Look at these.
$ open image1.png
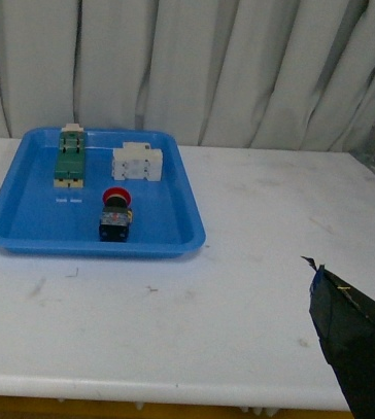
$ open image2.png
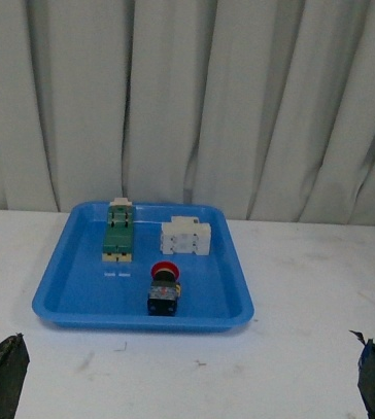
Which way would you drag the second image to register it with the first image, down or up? Up.
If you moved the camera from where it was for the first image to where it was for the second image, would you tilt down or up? Up.
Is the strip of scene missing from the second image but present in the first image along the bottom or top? Bottom.
